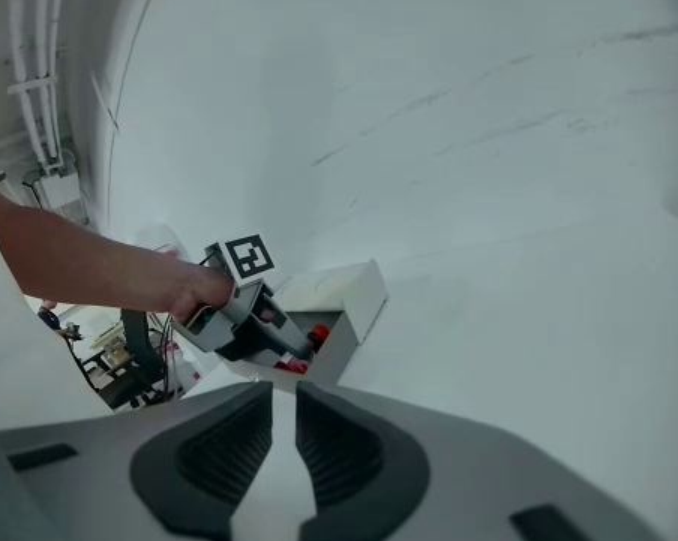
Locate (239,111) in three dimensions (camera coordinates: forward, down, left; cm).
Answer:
(51.5, -44.9, 25.6)

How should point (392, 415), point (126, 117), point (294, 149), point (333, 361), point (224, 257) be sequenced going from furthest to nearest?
1. point (126, 117)
2. point (294, 149)
3. point (333, 361)
4. point (224, 257)
5. point (392, 415)

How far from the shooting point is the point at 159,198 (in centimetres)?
92.0

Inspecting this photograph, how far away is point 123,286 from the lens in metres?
0.168

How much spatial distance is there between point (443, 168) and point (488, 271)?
0.668 ft

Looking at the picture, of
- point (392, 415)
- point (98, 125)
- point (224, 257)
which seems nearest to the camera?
point (392, 415)

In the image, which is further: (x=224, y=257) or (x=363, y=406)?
(x=224, y=257)

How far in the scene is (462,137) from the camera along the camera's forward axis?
0.370 m

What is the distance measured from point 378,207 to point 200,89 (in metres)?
0.671

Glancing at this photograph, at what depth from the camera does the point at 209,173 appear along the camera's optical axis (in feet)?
2.221

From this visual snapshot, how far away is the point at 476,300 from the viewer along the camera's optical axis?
314 mm

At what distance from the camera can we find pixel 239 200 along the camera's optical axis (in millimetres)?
677

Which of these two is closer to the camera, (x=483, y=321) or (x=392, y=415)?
(x=392, y=415)

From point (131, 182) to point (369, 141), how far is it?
4.963 ft

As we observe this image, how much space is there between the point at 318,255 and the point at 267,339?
15.12 inches

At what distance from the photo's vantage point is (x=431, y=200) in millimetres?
450

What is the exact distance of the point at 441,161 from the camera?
15.98 inches

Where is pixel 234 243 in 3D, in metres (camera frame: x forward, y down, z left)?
(0.253, -0.033, 0.124)

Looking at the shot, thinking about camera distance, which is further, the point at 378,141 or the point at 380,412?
the point at 378,141

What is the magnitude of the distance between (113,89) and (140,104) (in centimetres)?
43.2

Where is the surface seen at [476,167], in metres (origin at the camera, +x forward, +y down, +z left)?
(0.385, -0.184, -0.257)

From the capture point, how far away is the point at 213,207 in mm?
752

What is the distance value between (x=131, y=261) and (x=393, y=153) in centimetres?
47.5
